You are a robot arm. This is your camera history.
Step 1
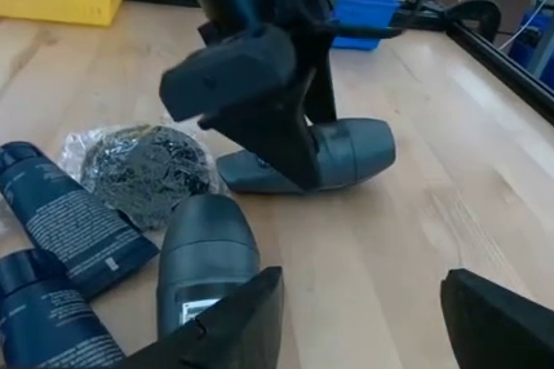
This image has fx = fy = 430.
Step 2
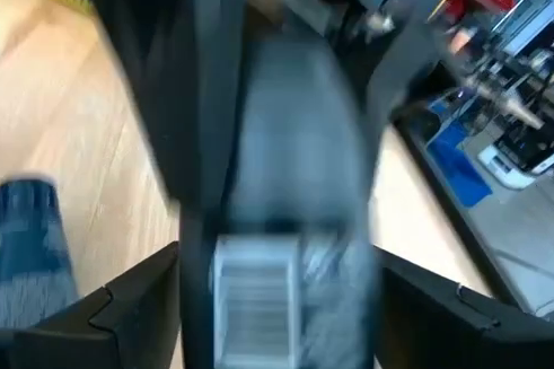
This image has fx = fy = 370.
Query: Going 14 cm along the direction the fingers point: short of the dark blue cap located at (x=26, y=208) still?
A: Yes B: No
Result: B
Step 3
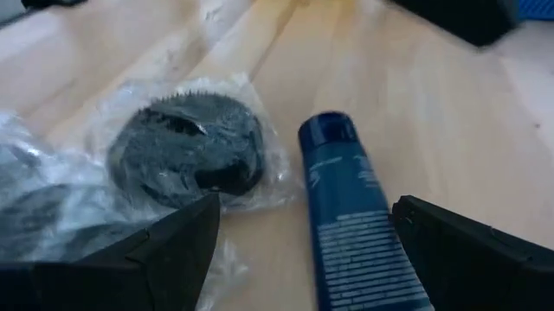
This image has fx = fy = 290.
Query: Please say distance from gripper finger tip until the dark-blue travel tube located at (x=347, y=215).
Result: 1.6 cm.
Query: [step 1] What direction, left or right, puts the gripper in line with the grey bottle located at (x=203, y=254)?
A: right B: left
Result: B
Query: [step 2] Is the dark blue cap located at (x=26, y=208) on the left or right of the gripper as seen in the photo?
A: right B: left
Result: B
